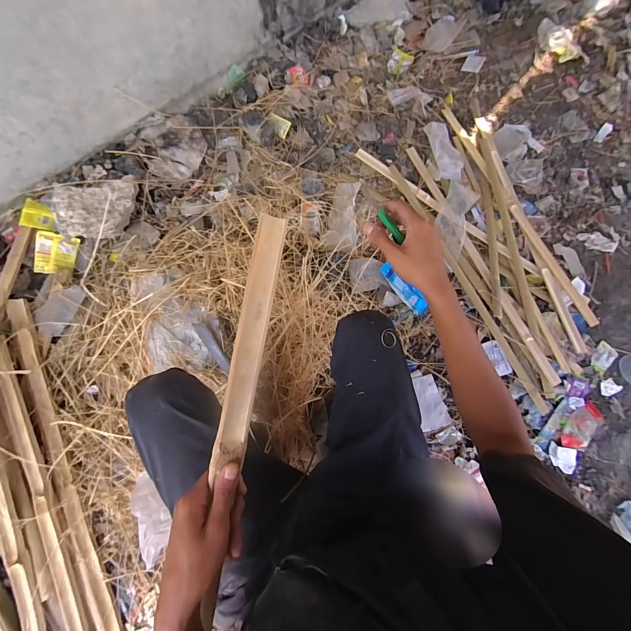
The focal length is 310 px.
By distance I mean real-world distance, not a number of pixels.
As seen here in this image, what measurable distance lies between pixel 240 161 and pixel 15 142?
23.50 inches

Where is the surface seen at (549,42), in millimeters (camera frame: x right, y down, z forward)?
(904, -1052, 1180)

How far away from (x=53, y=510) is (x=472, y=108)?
1.790 metres

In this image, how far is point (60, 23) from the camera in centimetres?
71.4

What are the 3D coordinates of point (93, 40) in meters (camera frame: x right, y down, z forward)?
(-0.567, -0.702, 0.782)

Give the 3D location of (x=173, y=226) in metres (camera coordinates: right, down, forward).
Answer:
(-0.457, -0.285, 0.982)

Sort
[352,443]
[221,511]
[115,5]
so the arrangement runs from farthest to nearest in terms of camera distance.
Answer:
1. [115,5]
2. [352,443]
3. [221,511]

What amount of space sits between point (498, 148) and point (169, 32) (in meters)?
1.123

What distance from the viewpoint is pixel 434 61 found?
1238mm

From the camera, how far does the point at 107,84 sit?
2.860 ft

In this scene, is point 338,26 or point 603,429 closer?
point 603,429

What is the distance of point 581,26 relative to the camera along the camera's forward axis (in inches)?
49.04

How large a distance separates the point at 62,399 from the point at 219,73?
45.62 inches

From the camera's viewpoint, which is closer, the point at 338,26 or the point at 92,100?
the point at 92,100

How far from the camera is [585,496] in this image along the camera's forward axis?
32.61 inches

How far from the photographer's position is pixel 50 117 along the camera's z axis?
0.830 metres

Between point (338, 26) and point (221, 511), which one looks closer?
point (221, 511)

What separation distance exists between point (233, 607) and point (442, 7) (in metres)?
2.043

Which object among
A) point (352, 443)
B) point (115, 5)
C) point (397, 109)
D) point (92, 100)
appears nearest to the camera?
point (352, 443)

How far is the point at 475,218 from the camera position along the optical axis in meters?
1.033

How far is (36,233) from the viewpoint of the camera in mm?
888

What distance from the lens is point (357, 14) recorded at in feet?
4.169

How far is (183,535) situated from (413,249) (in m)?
0.440
